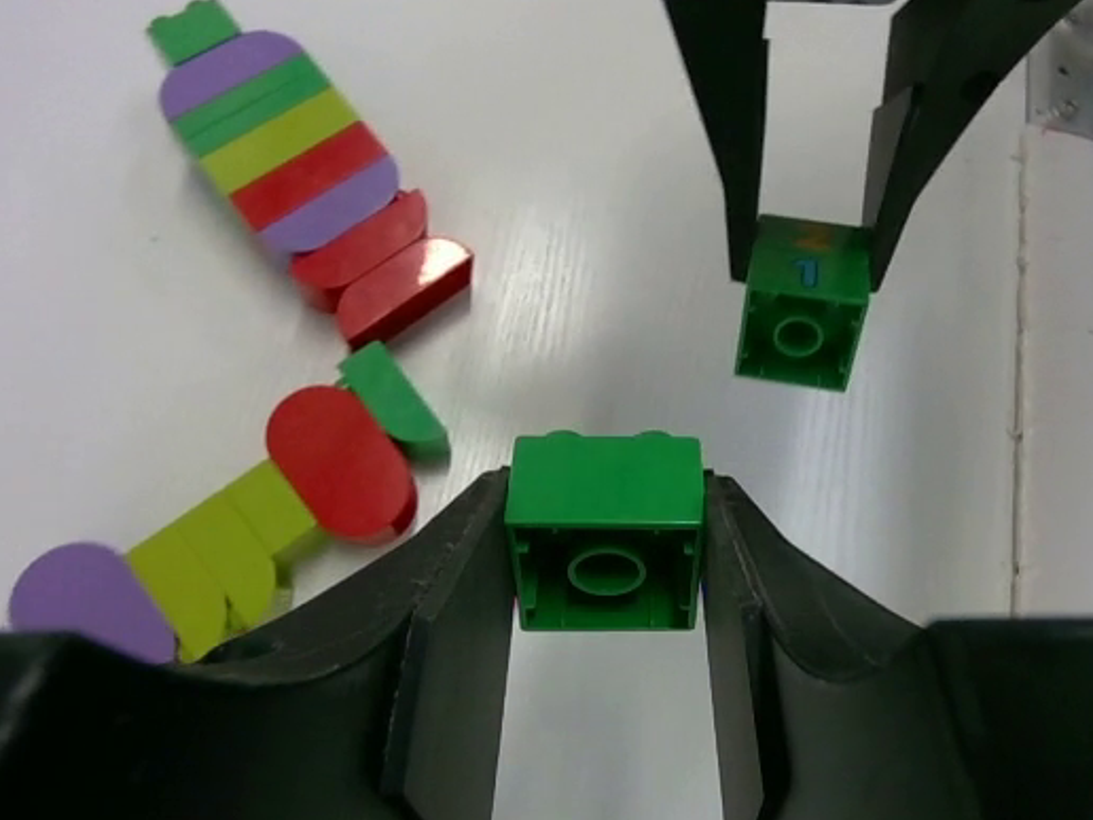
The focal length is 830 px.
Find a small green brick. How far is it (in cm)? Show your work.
Pixel: (185, 32)
Opposite edges: (157, 46), (225, 12)
Apparent size = sqrt((225 - 157)^2 + (46 - 12)^2) = 76 px
True size: about 3.1 cm
Depth = focal length * true size / apparent size = 830 * 3.1 / 76 = 33.9 cm
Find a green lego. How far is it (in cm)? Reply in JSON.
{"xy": [604, 518], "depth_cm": 13.2}
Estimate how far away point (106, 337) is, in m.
0.34
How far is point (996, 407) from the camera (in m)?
0.40
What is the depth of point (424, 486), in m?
0.34
